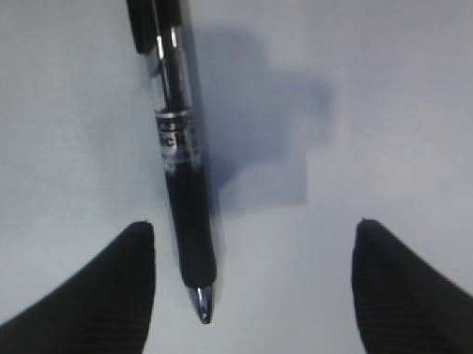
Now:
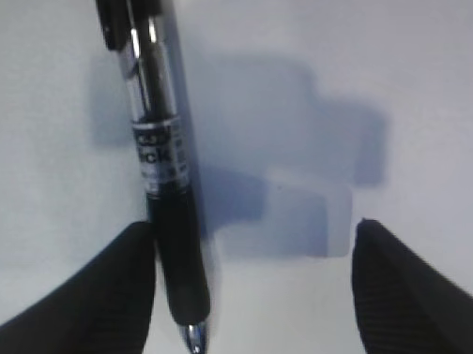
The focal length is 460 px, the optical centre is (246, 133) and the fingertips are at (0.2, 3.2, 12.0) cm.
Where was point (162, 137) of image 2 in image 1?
[180, 124]
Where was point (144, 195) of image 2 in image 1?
[163, 172]
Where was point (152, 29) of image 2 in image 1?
[173, 36]
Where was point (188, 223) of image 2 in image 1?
[199, 198]
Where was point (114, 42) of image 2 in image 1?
[143, 48]
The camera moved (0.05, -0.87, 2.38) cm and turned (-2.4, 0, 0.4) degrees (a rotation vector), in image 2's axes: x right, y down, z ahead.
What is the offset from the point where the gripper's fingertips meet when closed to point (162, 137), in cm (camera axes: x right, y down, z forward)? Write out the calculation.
Same point in image 1: (180, 124)
Lens distortion: small
Without the rotation = (180, 124) rotated by (2.4, 0, -0.4) degrees = (180, 105)
Shift in y = 105 - 137 = -32 px
Pixels from centre = 105 - 133 = -28 px
Depth = (focal length × move down - pixels from centre × move ahead) / shift = (460 × (-0.87) - (-28) × 2.38) / (-32) = (-400.2 - (-66.64)) / (-32) = -333.56 / (-32) = 10.4 cm
Right of the camera = (x - centre x) × depth / focal length = (162 - 246) × 10.4 / 460 = -1.9 cm
Down from the camera = (y - centre y) × depth / focal length = (137 - 133) × 10.4 / 460 = 0.1 cm
Offset = (right, down, depth) - fingertips = (-1.9, 0.1, 10.4) - (0.2, 3.2, 12.0) = (-2.1, -3.1, -1.6) cm
Would closing now pinch that exact spot? no
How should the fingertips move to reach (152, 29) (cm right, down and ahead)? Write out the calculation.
Same point in image 1: (173, 36)
Lens distortion: small
Without the rotation = (173, 36) rotated by (2.4, 0, -0.4) degrees = (172, 16)
Shift in x = 172 - 152 = 20 px
Pixels from centre = 172 - 246 = -74 px
Depth = (focal length × move right - pixels from centre × move ahead) / shift = (460 × 0.05 - (-74) × 2.38) / 20 = (23 - (-176.12)) / 20 = 199.12 / 20 = 10.0 cm
Right of the camera = (x - centre x) × depth / focal length = (152 - 246) × 10.0 / 460 = -2.0 cm
Down from the camera = (y - centre y) × depth / focal length = (29 - 133) × 10.0 / 460 = -2.3 cm
Offset = (right, down, depth) - fingertips = (-2.0, -2.3, 10.0) - (0.2, 3.2, 12.0) = (-2.2, -5.5, -2.0) cm
Would closing now pinch that exact spot? no
